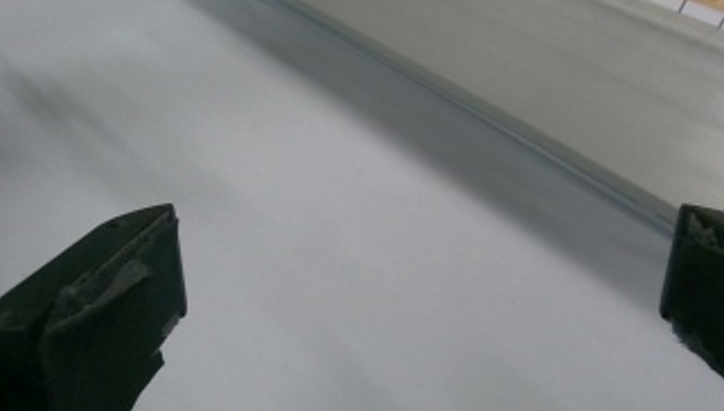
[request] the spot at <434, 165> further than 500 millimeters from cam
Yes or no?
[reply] No.
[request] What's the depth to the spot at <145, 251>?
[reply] Approx. 77 millimeters.
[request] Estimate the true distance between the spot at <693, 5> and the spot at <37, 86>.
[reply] Approx. 431 millimeters.
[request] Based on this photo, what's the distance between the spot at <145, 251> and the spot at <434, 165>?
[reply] Approx. 193 millimeters.
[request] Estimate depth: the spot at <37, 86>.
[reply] Approx. 304 millimeters.
